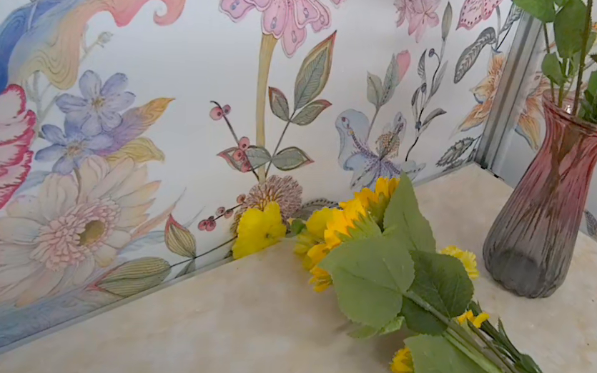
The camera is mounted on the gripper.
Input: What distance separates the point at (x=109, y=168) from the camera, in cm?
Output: 43.1
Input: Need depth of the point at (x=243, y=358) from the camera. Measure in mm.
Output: 439
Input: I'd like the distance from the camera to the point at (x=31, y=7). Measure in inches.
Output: 13.5
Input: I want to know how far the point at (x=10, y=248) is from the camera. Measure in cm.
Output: 41.7
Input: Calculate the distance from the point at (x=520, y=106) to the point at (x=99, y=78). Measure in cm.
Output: 65.2
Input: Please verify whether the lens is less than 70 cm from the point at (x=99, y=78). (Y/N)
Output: Y
